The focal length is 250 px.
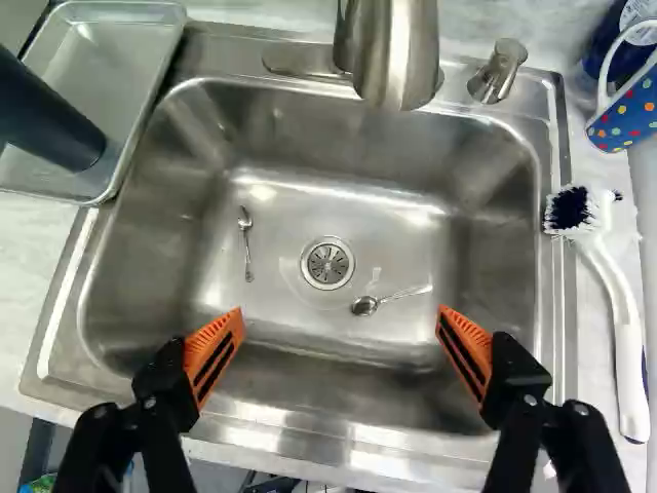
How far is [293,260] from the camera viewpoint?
51.6cm

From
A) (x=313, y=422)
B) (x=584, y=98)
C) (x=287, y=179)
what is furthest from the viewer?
(x=287, y=179)

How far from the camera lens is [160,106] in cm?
34.4

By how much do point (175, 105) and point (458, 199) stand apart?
0.506 meters

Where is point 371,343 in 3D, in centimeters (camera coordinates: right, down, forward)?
(6.3, 17.0, 47.6)

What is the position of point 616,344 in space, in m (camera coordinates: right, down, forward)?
(0.311, 0.099, 0.265)

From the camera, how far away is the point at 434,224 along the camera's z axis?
0.520 metres

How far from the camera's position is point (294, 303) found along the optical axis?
49.8 cm

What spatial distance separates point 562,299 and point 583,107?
0.297 m

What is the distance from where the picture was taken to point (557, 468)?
97 millimetres

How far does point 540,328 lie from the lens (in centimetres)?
27.9

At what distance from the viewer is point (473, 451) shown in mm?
255

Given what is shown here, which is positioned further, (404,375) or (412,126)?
(404,375)

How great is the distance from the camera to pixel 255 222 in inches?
20.77

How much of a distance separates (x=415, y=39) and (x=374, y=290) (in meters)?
0.417

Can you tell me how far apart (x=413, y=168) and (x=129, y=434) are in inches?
19.26

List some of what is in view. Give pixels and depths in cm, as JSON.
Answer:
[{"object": "brushed-metal faucet", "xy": [395, 51], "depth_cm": 13.2}, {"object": "white-handled brush", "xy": [616, 318], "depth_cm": 26.7}, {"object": "steel sink", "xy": [411, 241], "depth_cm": 51.8}, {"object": "shallow silver metal tray", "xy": [149, 103], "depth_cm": 31.9}, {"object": "round metal strainer", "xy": [329, 263], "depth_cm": 51.5}]

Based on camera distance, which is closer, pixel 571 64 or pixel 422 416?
pixel 422 416
